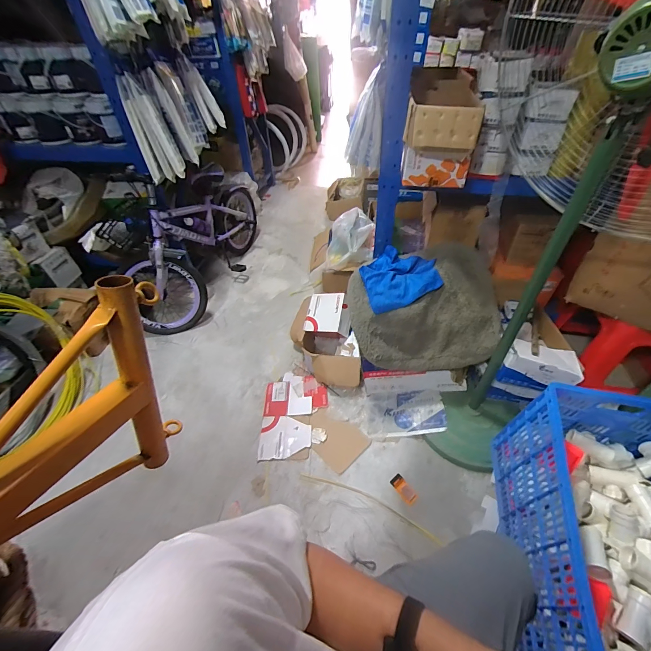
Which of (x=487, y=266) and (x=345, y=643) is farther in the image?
(x=487, y=266)

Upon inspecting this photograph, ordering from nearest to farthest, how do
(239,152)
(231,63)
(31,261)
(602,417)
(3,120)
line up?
(602,417)
(3,120)
(31,261)
(231,63)
(239,152)

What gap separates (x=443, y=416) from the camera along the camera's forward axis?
126.0 centimetres

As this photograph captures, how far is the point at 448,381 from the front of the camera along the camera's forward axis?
134.5 centimetres

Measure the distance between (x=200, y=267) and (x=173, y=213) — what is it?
1.186ft

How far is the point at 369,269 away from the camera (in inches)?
47.90

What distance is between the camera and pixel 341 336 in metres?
1.534

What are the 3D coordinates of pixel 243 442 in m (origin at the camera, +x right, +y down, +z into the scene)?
(-0.302, 0.435, 1.230)

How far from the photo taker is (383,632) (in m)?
0.337

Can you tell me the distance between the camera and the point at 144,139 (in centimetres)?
124.9

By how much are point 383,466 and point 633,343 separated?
0.949m

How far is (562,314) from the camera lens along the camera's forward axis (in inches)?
53.51

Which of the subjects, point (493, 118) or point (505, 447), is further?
point (505, 447)

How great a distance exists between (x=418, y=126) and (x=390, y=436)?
3.479 ft

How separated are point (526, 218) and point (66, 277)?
206.1cm

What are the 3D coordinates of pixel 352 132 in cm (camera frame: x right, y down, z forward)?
(9.0, -62.5, 104.5)

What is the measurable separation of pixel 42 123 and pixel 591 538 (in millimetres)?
2252

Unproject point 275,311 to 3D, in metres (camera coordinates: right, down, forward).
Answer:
(-0.269, -0.076, 1.793)

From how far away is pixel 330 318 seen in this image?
1469mm

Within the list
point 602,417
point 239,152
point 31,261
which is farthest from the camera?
point 239,152

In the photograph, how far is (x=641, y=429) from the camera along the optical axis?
98.7 cm

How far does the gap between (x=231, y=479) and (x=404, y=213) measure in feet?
5.643

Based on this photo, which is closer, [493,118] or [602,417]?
[493,118]
